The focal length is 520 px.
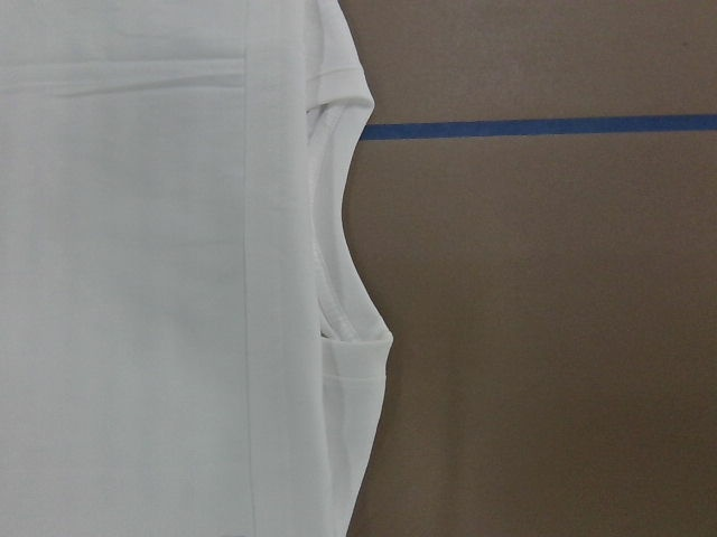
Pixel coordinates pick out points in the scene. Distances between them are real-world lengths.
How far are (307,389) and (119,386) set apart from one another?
0.355ft

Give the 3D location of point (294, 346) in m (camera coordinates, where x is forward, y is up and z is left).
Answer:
(0.294, -0.045, 0.037)

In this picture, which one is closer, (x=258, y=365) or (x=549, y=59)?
(x=258, y=365)

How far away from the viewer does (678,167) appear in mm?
308

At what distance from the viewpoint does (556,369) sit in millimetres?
293

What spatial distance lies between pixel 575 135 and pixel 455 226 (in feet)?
0.303

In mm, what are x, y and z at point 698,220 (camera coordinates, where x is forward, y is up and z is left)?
(303, 27, -198)

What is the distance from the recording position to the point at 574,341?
0.967 feet

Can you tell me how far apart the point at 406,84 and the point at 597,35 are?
0.406 feet

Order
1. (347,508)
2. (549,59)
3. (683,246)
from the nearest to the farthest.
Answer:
1. (347,508)
2. (683,246)
3. (549,59)

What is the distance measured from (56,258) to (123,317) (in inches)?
2.20

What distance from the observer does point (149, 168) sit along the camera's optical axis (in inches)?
12.42

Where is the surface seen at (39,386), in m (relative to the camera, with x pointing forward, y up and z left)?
(0.300, -0.070, 0.186)

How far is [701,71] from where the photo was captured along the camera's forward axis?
31.6 cm

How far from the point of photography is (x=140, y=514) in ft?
0.931

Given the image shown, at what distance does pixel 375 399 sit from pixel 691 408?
0.576ft

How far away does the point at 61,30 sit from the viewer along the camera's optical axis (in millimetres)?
337

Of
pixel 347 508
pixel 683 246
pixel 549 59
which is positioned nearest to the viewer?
pixel 347 508

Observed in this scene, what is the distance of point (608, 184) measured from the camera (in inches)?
12.13

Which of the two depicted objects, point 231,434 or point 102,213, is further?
point 102,213

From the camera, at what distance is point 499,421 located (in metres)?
0.288

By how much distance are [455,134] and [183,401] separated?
0.224 meters

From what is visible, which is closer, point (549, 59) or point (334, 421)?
point (334, 421)
